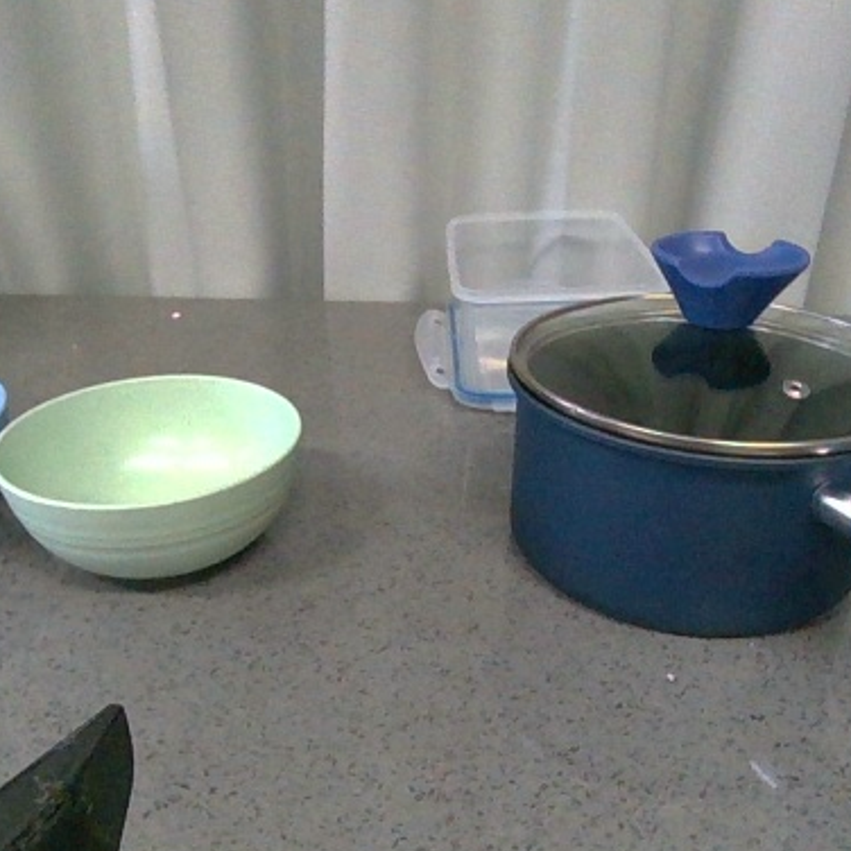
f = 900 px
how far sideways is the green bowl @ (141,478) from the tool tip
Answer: Probably 14.2 centimeters to the left.
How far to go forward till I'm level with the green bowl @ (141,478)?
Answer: The green bowl @ (141,478): 32.1 centimeters.
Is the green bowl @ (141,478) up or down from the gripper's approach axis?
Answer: The gripper should go down.
